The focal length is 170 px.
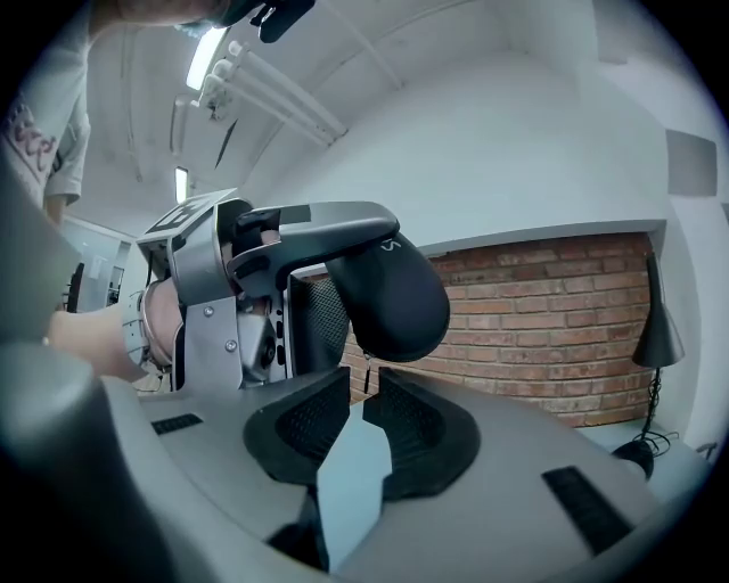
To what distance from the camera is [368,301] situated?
4.69 inches

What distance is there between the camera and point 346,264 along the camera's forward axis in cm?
12.5

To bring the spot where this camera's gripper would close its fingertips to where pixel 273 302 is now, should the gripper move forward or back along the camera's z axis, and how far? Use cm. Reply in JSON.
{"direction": "forward", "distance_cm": 2.2}

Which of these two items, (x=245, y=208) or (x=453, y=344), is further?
(x=453, y=344)

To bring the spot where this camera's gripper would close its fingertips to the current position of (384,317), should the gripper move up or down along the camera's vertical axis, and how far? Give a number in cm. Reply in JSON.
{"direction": "up", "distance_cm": 3.3}

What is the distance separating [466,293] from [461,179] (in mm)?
484

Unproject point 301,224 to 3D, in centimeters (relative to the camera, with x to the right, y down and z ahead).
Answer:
(-4.1, -4.0, 10.2)

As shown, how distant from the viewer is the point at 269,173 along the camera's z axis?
2172 mm

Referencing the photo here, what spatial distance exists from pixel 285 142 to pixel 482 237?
248.6 centimetres

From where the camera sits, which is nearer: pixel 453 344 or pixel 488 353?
pixel 488 353

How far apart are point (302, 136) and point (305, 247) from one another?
96.92 inches

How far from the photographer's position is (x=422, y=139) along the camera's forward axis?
792mm

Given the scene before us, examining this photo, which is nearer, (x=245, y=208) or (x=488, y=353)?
(x=245, y=208)

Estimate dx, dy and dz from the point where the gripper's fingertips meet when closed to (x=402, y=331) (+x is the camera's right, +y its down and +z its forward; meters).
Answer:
(0.032, -0.023, 0.007)

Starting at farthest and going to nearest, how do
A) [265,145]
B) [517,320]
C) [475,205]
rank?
[265,145] > [475,205] > [517,320]

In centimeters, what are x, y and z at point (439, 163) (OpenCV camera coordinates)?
(35.7, -60.1, 69.3)

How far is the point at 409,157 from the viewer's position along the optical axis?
0.83m

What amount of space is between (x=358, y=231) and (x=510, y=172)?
786 mm

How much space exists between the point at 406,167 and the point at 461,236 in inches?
21.58

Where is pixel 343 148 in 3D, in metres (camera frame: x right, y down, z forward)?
(-0.206, -1.308, 1.361)

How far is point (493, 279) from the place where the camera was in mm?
562

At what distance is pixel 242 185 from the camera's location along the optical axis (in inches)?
92.70

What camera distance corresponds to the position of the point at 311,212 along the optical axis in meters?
0.11

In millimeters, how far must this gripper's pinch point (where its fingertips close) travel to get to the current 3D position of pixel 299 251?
85

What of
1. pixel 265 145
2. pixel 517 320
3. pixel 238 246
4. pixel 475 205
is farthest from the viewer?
pixel 265 145

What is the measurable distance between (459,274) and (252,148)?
286.5 centimetres

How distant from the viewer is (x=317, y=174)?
1539mm
